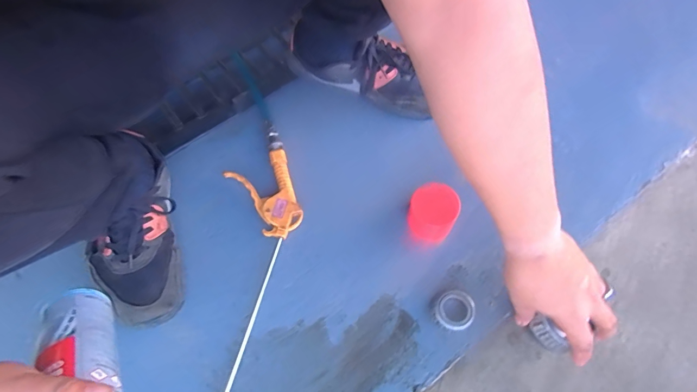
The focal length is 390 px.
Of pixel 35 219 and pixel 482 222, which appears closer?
pixel 35 219

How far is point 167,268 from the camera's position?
0.49 metres

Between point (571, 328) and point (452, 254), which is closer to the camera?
point (571, 328)

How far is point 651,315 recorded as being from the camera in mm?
489

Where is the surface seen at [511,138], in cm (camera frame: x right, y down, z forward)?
(13.4, -4.7, 32.0)

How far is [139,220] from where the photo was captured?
0.48 m

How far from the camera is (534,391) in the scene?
1.497 ft

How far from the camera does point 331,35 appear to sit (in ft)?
1.68

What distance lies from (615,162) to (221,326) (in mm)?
618

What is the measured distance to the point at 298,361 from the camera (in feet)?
1.57

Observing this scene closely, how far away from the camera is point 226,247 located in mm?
545

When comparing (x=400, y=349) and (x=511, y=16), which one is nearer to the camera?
(x=511, y=16)

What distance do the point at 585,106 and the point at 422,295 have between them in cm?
43.4

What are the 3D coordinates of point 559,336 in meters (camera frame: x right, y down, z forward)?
(0.228, 0.152, 0.420)

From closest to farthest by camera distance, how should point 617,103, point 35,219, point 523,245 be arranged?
point 35,219, point 523,245, point 617,103

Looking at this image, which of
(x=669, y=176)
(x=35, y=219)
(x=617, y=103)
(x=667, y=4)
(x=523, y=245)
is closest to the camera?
(x=35, y=219)

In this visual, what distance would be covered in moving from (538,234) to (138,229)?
1.487ft

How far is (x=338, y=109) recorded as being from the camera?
0.66m

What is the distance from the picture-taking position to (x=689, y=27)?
27.94 inches

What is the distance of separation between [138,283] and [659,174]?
741 millimetres

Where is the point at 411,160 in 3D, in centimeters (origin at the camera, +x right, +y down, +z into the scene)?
(9.9, -5.5, 60.7)

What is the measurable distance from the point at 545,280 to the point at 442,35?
0.25 metres

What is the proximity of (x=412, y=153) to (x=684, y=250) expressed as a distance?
1.272ft
